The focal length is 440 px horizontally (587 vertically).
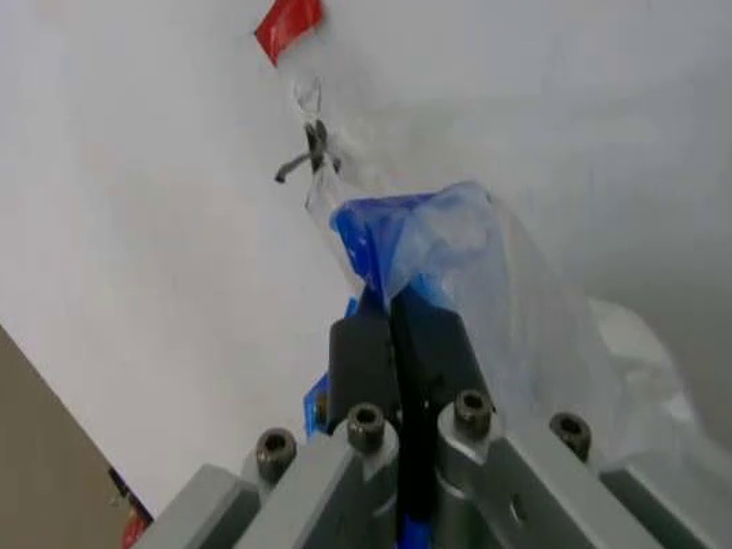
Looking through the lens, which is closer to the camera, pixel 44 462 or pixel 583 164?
pixel 583 164

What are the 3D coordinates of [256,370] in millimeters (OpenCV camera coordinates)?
(-129, 85, 511)

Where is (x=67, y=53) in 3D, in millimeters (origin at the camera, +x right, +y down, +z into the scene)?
(-294, -163, 423)

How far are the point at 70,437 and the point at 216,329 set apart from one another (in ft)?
6.122

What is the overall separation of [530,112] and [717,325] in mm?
156

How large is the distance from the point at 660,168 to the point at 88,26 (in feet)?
1.532

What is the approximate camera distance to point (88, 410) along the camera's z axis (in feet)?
2.505

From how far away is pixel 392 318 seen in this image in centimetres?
12.4

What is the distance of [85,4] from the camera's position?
1.281 ft

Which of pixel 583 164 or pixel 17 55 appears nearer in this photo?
pixel 583 164

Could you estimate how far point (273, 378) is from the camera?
0.504 meters

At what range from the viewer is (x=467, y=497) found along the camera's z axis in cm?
8.7

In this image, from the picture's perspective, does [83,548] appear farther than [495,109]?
Yes

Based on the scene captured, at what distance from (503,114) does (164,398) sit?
1.807ft

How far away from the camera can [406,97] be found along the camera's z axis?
315 mm

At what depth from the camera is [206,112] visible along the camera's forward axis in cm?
38.8

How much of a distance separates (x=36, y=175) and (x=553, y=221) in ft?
1.902

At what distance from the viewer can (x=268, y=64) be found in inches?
13.64

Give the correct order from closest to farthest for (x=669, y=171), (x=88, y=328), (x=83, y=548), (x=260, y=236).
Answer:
(x=669, y=171)
(x=260, y=236)
(x=88, y=328)
(x=83, y=548)

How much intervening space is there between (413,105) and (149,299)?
39.2 centimetres

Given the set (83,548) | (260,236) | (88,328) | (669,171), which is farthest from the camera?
(83,548)

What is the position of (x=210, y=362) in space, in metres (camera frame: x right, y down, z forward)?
(-0.194, 0.083, 0.541)

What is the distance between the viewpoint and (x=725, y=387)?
304mm
